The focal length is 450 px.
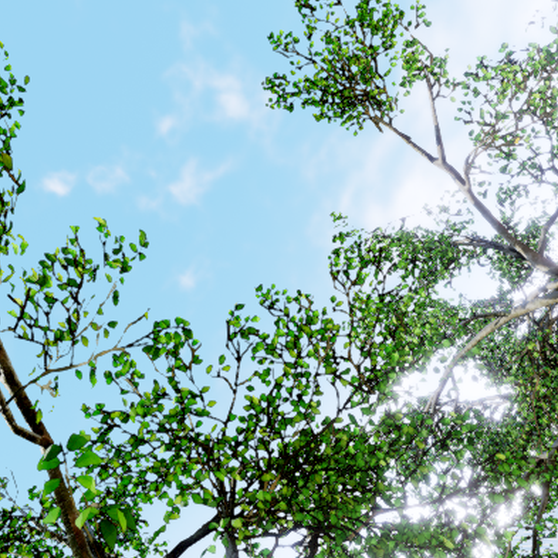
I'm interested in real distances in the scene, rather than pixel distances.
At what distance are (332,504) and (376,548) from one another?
709 mm

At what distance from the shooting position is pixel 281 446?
6361mm

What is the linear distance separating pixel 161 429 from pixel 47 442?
188 cm

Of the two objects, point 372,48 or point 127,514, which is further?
point 372,48

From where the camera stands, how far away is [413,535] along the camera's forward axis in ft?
18.2

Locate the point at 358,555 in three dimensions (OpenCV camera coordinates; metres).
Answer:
(0.89, 3.21, 5.44)

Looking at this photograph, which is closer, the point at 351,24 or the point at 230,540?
the point at 230,540

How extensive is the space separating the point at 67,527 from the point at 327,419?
148 inches

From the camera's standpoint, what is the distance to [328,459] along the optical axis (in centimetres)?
705

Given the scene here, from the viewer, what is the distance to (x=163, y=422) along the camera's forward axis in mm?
3998

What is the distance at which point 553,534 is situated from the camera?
9.82 m

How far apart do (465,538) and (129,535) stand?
6.64 metres

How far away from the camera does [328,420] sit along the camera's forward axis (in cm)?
645

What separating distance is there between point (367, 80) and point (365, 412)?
8290 millimetres

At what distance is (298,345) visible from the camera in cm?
618

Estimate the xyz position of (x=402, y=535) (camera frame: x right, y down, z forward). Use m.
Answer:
(1.42, 3.04, 5.60)

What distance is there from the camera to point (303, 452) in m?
6.70

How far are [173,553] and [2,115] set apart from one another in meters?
6.57

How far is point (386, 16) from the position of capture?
10.2m

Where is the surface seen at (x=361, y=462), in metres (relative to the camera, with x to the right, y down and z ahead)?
(0.96, 2.23, 5.69)

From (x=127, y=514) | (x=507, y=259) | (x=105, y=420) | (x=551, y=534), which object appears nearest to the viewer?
(x=127, y=514)

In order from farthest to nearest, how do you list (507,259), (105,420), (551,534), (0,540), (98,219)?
(507,259) > (551,534) > (0,540) > (105,420) > (98,219)
